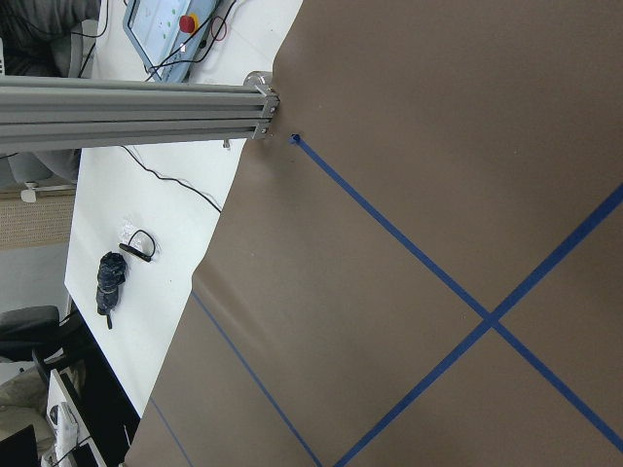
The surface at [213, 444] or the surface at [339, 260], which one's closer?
The surface at [339, 260]
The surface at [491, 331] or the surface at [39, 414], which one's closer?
The surface at [491, 331]
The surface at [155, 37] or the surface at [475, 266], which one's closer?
The surface at [475, 266]
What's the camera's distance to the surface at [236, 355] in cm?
79.5 cm
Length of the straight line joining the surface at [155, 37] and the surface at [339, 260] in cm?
62.7 cm
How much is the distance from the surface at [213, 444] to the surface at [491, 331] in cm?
67.7 cm
